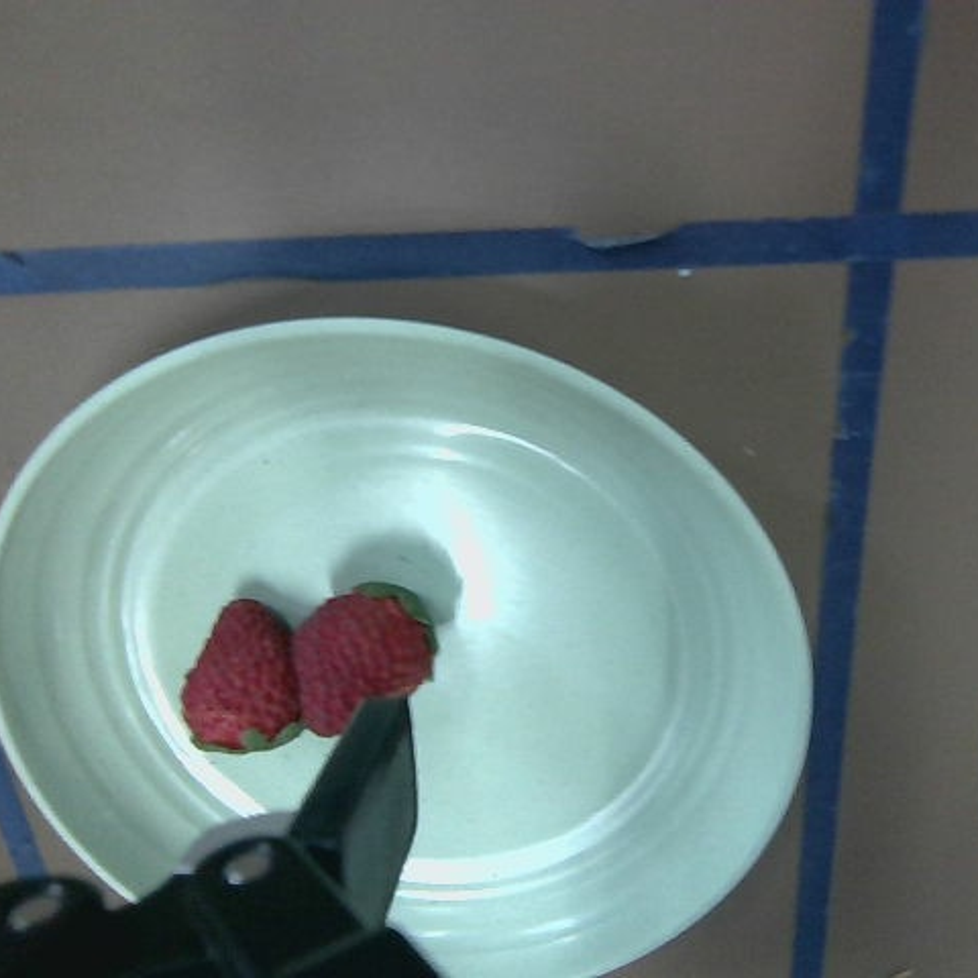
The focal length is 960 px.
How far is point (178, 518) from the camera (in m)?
0.222
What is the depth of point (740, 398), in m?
0.216
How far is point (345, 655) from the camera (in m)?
0.212
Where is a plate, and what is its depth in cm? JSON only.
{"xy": [610, 718], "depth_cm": 24.8}
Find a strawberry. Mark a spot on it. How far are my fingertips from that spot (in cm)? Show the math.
Where the fingertips would meet: pixel (697, 717), depth ≈ 15.9 cm
Strawberry: pixel (239, 687), depth ≈ 22.0 cm
Forward = object depth - fingertip depth = 22.0 - 15.9 = 6.1 cm
Right of the fingertips ≈ -10.1 cm
Down from the fingertips ≈ 0.8 cm
Total distance = √(forward² + right² + down²) = √(6.1² + (-10.1)² + 0.8²) = 11.8 cm
